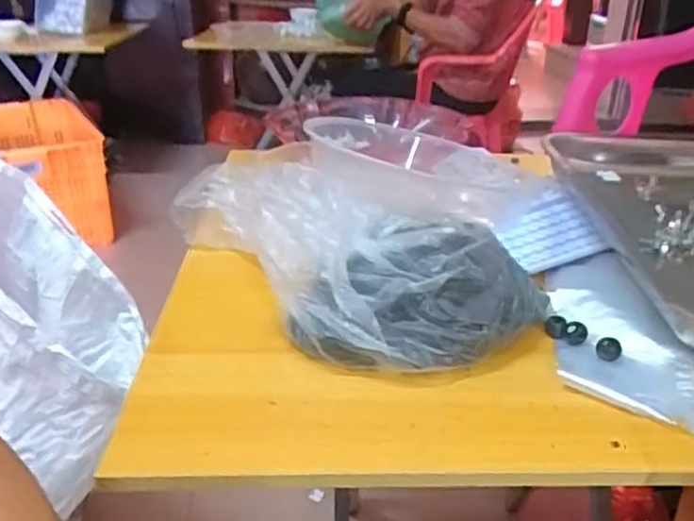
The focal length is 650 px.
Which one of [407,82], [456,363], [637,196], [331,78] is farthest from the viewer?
[331,78]

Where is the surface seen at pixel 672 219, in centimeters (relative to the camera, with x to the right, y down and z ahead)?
(29.5, -3.7, 58.7)

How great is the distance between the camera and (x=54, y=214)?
0.729 meters

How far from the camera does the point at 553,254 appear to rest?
594 mm

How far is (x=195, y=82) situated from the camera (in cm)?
247.9

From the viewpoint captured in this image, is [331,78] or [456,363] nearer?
[456,363]

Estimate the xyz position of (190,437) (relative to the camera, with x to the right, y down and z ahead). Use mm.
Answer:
(-94, 106, 393)

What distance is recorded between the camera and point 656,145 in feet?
2.304

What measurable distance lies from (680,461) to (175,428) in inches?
12.11

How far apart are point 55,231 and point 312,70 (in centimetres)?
196.2

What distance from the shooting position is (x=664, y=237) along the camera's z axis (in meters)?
0.563

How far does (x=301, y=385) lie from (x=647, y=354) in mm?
249

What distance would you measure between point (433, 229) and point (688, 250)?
0.240 metres

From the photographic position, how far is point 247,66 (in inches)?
99.08

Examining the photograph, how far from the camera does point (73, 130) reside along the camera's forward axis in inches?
77.62

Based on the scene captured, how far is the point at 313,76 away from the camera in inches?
102.18

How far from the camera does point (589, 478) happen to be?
38.5 centimetres

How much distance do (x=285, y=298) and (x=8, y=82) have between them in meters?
1.893

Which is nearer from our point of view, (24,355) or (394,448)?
(394,448)

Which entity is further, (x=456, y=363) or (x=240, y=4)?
(x=240, y=4)

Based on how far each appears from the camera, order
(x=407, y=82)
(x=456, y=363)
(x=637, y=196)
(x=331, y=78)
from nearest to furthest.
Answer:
1. (x=456, y=363)
2. (x=637, y=196)
3. (x=407, y=82)
4. (x=331, y=78)

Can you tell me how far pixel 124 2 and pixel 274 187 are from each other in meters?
2.191

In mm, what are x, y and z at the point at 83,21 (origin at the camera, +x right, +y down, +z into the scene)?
(-784, -711, 1953)
